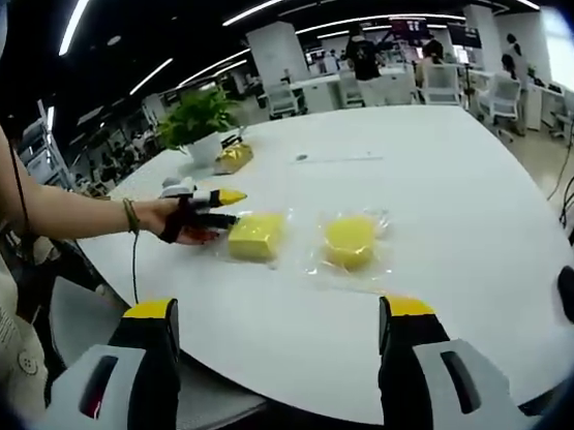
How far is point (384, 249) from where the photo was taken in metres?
0.315

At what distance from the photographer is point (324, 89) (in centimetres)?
276.4

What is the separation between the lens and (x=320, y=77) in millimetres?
4696

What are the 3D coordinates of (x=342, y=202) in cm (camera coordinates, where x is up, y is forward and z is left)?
(2.6, 44.0, -11.5)

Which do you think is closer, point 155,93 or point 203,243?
point 203,243

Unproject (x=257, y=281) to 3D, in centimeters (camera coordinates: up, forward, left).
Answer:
(-10.8, 34.0, 4.8)

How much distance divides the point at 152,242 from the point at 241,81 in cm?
531.2

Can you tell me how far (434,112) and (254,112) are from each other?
448.5cm

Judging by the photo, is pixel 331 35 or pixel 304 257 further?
pixel 331 35

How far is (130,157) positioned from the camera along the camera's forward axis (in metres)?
4.203

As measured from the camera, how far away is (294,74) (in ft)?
15.150

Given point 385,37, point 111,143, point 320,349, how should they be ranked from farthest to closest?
point 111,143 > point 385,37 > point 320,349

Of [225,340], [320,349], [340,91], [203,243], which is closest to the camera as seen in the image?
[320,349]

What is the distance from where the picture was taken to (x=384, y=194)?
416mm

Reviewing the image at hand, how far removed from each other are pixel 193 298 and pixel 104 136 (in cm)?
582.9

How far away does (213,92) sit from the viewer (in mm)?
785

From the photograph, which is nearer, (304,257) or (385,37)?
(304,257)

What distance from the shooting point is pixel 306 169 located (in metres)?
0.603

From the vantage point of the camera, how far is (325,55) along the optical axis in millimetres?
4463

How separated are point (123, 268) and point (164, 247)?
156mm

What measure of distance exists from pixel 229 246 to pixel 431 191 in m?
0.419

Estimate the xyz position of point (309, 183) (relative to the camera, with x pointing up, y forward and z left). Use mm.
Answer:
(78, 535, -56)

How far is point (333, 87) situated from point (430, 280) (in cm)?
328.2
